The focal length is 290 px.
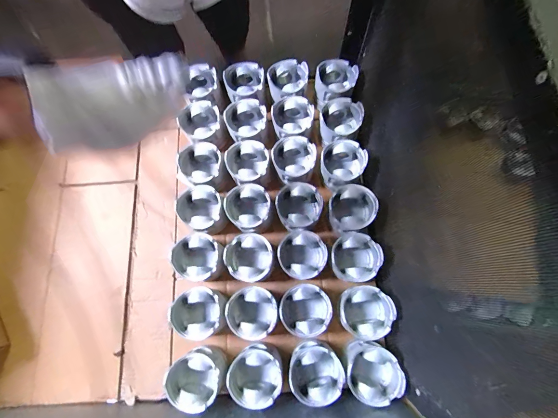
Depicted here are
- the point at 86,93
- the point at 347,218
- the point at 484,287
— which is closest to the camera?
the point at 86,93

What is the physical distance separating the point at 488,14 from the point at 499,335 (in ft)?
1.066

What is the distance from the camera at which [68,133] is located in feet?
0.843

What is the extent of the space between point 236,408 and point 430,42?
25.62 inches

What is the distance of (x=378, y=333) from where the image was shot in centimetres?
50.6

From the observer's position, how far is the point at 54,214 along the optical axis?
0.666m

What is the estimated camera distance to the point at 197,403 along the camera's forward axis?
0.495 m

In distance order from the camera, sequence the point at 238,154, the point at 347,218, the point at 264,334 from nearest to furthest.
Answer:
the point at 264,334 → the point at 347,218 → the point at 238,154

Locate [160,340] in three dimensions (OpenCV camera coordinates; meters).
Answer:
(-0.242, 0.269, 0.588)

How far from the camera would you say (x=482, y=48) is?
0.293m

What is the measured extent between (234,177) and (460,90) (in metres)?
0.422

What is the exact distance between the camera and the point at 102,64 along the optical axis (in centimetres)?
26.0

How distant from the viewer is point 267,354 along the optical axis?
1.648ft

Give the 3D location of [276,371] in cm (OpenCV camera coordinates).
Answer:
(-0.4, 30.7, 54.2)

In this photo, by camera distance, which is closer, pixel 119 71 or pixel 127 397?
pixel 119 71

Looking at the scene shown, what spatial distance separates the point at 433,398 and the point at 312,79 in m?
0.642

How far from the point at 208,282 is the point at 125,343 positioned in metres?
0.203

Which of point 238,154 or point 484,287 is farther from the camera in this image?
point 238,154

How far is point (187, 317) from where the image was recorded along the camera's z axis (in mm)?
563

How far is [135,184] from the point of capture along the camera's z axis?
2.229ft

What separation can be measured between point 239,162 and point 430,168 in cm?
38.3

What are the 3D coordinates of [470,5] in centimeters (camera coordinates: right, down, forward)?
(19.9, -21.2, 30.0)

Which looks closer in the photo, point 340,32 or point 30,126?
point 30,126
